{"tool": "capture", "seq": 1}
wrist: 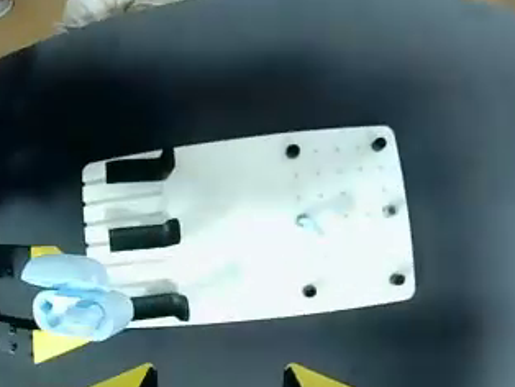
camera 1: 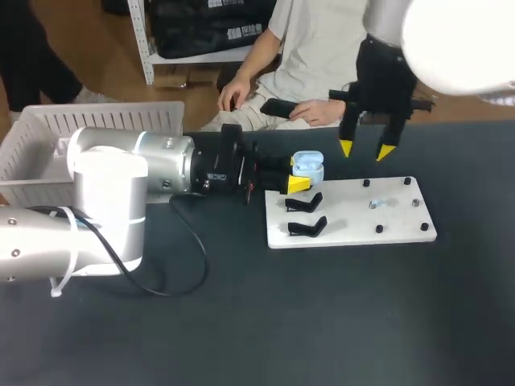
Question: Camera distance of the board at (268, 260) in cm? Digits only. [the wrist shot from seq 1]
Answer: 29.0

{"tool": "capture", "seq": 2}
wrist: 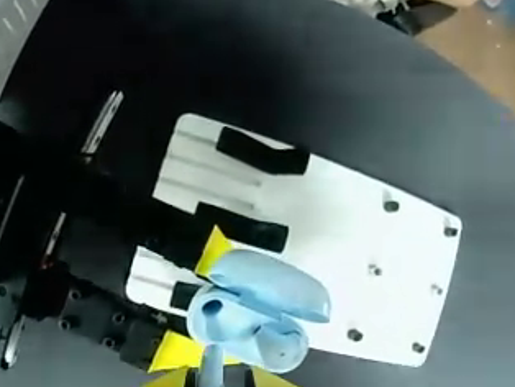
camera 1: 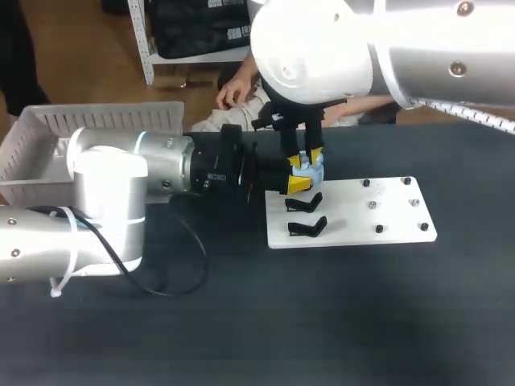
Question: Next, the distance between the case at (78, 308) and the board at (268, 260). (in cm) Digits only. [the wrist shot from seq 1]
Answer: 17.6

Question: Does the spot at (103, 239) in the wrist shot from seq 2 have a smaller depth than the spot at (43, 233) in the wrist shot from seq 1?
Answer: yes

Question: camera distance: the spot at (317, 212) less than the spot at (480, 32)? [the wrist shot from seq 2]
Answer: yes

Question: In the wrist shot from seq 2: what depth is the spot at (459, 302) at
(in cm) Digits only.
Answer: 32.3

